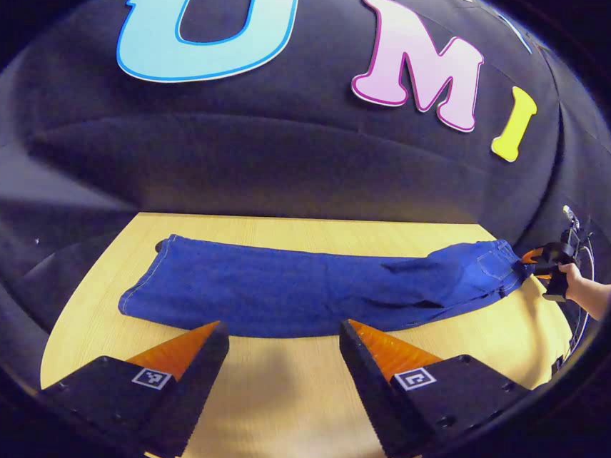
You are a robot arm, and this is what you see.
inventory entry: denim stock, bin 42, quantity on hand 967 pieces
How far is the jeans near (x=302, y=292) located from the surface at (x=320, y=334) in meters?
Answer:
About 0.089m.
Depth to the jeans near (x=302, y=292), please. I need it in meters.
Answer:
About 0.358m.
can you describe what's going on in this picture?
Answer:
a pair of blue denim jeans is lying across a light wooden table, with a gripper's two black and orange fingers in the foreground. on the right, a hand is holding another black and orange gripper at the end of the jeans. behind the table is a dark cloth backdrop with big colourful letters on it.
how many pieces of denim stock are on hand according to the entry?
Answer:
the entry lists 967 pieces on hand.
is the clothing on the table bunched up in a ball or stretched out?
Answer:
it's stretched out lengthwise across the table.
